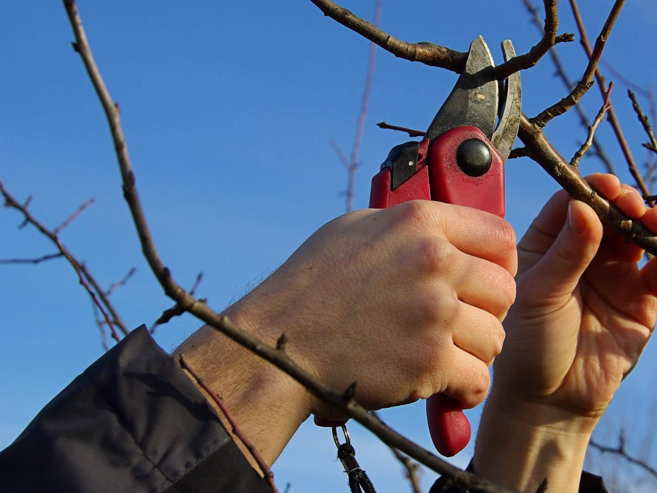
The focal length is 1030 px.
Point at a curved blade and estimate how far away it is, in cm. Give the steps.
Pixel: (508, 108)
Endpoints: (504, 159), (510, 39)
Span in the image = √((510 - 504)² + (159 - 39)²) = 120 px
Actual span ≈ 6.1 cm
Distance = focal length × actual span / span in the image = 1030 × 6.1 / 120 = 52.4 cm
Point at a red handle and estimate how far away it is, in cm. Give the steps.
Pixel: (458, 192)
Endpoints: (445, 132), (445, 455)
Span in the image = 455 - 132 = 323 px
Actual span ≈ 15.9 cm
Distance = focal length × actual span / span in the image = 1030 × 15.9 / 323 = 50.7 cm
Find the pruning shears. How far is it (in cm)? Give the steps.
Pixel: (457, 180)
Endpoints: (436, 447), (478, 36)
Span in the image = √((478 - 436)² + (447 - 36)²) = 413 px
Actual span ≈ 20.4 cm
Distance = focal length × actual span / span in the image = 1030 × 20.4 / 413 = 50.9 cm
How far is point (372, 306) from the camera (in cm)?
43.3
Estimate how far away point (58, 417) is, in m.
0.40
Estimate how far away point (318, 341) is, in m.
0.43
